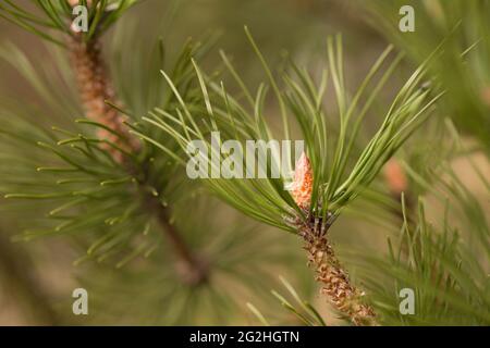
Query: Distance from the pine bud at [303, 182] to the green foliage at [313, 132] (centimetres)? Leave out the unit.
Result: 2.1
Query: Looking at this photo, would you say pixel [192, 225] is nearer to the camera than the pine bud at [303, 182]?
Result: No
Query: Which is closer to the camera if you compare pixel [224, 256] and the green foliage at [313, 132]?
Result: green foliage at [313, 132]
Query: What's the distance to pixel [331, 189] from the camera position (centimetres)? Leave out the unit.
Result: 34.5
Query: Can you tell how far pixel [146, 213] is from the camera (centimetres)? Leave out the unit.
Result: 43.2
